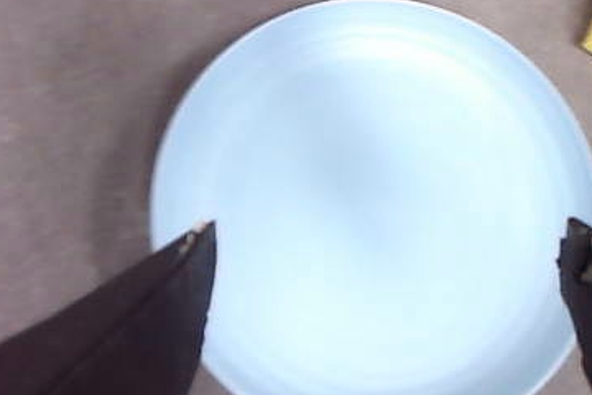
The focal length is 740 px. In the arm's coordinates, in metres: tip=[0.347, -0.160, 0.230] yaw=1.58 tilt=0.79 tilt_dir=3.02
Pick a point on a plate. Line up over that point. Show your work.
Plate: pixel (377, 218)
Spot straight below the gripper: (326, 356)
Offset right in the image ≈ 0.022 m
Offset up in the image ≈ 0.062 m
Image right, in the arm's axes = (cos(yaw), sin(yaw)) = (cos(1.58), sin(1.58)) = (-0.009, 1.000)
Image up, in the arm's axes = (-sin(yaw), cos(yaw)) = (-1.000, -0.009)
Move = offset right * image right + offset up * image up = 0.022 * (-0.009, 1.000) + 0.062 * (-1.000, -0.009) = (-0.062, 0.021) m
Goal = tip + move = (0.347, -0.160) + (-0.062, 0.021) = (0.285, -0.139) m
Distance to move = sqrt((-0.062)^2 + 0.021^2) = 0.065 m
Lined up before moving (within 0.02 m)? 0.065 >= 0.02, so no
